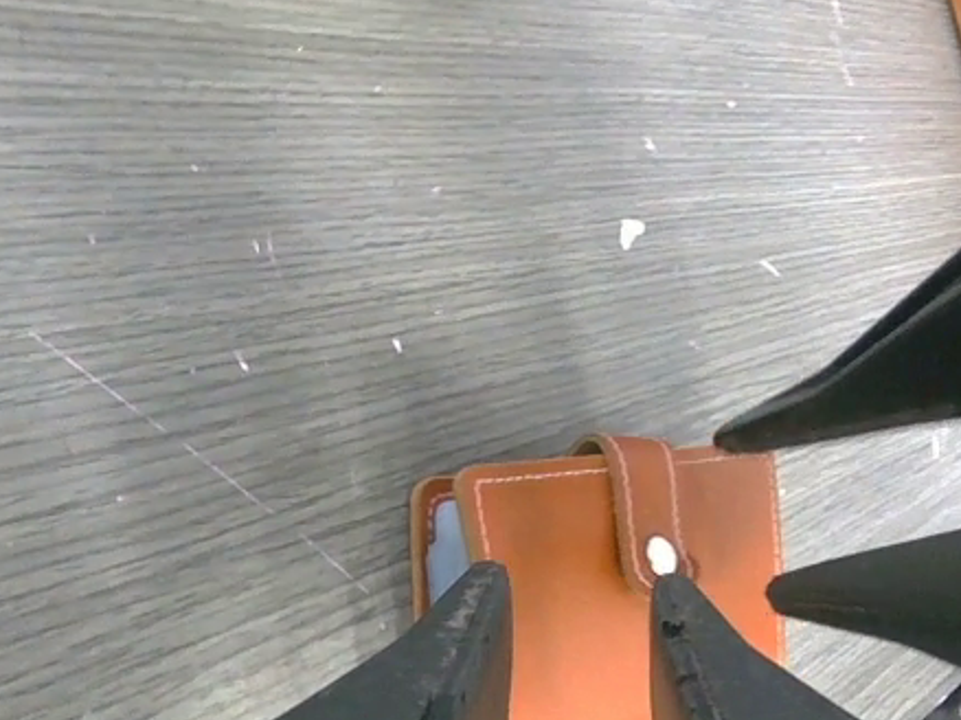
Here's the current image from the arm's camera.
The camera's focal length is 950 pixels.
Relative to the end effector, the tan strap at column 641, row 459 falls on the right.
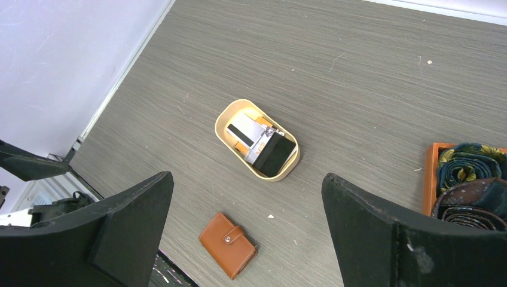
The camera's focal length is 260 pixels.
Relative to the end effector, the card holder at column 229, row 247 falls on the left.
